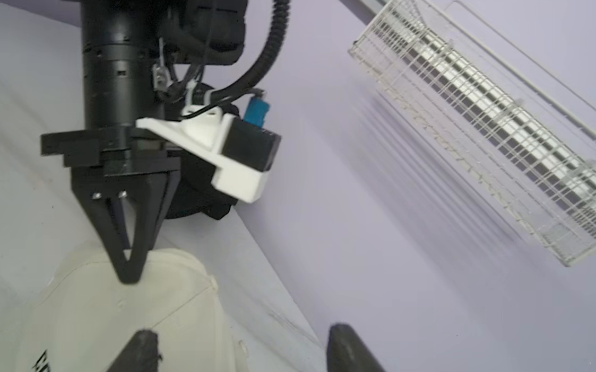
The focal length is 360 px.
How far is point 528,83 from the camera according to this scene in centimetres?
47.4

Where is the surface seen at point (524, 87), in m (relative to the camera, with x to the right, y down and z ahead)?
(0.271, -0.117, 0.477)

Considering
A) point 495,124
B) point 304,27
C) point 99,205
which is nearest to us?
point 99,205

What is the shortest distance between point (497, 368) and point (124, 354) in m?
0.551

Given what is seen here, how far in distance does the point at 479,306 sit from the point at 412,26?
0.353 meters

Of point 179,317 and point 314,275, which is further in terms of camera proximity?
point 314,275

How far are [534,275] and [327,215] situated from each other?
0.262m

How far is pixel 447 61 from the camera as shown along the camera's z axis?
48.6cm

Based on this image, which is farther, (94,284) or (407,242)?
(407,242)

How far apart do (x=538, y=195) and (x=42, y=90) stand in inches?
26.06

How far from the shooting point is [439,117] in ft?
1.710

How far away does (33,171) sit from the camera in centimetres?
36.6

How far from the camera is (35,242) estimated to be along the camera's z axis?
32.4 cm

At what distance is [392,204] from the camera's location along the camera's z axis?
21.96 inches

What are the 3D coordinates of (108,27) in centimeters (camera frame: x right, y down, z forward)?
(-13.1, -10.2, 21.9)

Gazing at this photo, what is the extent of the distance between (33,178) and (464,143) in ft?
1.765

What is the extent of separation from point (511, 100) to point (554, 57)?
6.6cm

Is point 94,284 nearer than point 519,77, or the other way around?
point 94,284

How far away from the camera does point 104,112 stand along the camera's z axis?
22.4cm

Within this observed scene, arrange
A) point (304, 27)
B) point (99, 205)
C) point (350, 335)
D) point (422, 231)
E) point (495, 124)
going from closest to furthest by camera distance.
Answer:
point (350, 335)
point (99, 205)
point (495, 124)
point (422, 231)
point (304, 27)

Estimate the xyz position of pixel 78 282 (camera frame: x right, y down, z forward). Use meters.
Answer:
(-0.163, 0.067, 0.251)

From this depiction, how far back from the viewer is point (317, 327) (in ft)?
2.013

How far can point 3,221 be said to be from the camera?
311 millimetres
